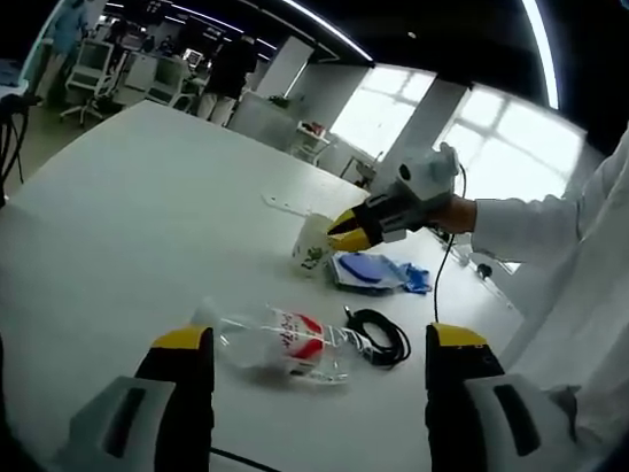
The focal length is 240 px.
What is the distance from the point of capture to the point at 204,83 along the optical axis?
222.8 cm

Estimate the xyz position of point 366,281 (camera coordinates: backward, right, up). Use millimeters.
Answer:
(-445, 98, -87)

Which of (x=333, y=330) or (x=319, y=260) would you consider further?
(x=319, y=260)

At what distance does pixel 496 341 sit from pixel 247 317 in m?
0.770

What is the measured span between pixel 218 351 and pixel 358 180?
131.39 inches

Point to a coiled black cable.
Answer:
(382, 333)

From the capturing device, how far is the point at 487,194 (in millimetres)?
2110

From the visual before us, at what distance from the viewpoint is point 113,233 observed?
0.211 meters

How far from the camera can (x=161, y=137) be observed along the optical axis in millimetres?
489

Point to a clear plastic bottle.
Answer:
(278, 345)

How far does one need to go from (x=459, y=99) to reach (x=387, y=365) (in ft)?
11.269

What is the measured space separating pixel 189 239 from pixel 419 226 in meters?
0.307

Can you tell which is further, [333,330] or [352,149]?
[352,149]

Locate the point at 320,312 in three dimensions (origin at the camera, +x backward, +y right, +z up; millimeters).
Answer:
(-320, 8, -105)

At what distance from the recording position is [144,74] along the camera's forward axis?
1.979 m

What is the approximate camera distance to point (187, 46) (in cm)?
204.4

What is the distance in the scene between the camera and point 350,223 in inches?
13.30

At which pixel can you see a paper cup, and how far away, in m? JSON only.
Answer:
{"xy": [313, 240], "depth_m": 0.342}

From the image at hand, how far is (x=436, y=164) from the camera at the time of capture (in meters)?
0.253

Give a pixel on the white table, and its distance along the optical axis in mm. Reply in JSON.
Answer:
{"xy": [129, 202], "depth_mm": 265}

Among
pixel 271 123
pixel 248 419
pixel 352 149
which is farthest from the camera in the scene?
pixel 352 149
